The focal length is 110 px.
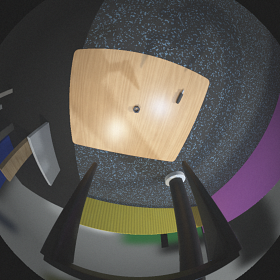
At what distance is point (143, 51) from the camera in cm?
18.5

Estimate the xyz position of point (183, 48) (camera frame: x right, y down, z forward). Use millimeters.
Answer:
(107, -225, 175)

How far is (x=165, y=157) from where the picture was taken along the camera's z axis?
358mm

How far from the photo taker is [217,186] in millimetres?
528

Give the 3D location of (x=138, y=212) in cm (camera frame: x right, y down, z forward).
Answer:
(-0.8, 47.8, 57.7)

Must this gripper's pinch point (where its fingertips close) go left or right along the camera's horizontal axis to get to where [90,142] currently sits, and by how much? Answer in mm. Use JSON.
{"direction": "left", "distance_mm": 162}

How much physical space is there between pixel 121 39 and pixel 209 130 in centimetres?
37.3

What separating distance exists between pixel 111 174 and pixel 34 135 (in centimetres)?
102.1

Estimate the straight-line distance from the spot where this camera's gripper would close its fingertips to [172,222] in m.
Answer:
0.746

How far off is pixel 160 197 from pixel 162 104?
50.4 centimetres

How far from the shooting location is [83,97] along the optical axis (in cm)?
24.1

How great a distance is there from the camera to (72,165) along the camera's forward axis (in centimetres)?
127.8

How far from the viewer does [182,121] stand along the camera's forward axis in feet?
0.935

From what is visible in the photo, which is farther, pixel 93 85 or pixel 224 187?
pixel 224 187

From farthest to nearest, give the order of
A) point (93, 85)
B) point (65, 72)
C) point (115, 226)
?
point (65, 72)
point (115, 226)
point (93, 85)

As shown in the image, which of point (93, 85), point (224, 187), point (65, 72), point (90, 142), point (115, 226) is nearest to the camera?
point (93, 85)

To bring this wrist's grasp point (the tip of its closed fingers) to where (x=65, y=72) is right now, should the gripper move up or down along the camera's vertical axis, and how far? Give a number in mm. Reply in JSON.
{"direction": "up", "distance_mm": 642}

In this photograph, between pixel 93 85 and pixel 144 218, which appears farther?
pixel 144 218

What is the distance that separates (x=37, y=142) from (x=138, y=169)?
116.1cm

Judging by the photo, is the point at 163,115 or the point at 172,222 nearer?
the point at 163,115

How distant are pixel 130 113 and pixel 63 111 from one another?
97.9 cm

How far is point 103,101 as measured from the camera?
251mm

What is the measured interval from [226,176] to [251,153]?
0.221 metres

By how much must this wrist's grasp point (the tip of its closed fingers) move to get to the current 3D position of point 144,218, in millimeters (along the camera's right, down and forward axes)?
(31, 484, 439)

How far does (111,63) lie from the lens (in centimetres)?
19.8

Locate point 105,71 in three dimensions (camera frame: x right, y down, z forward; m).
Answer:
(-0.084, -0.167, 0.208)

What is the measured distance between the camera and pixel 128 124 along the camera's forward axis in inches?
11.41
